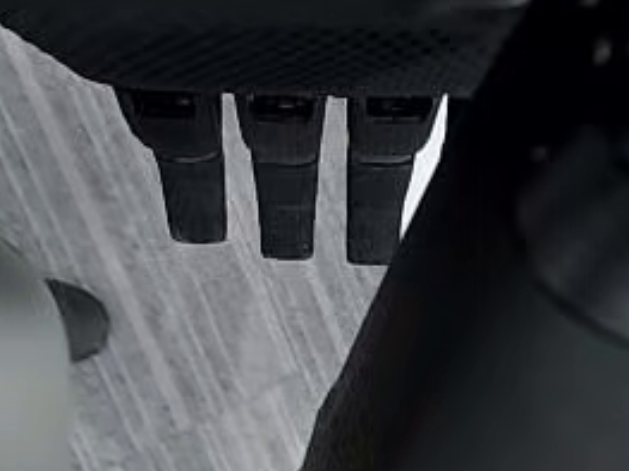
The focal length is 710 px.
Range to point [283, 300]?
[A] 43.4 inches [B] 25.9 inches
B
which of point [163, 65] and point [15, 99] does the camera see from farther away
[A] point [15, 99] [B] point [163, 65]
A
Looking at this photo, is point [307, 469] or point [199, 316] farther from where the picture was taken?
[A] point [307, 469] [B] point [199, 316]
B
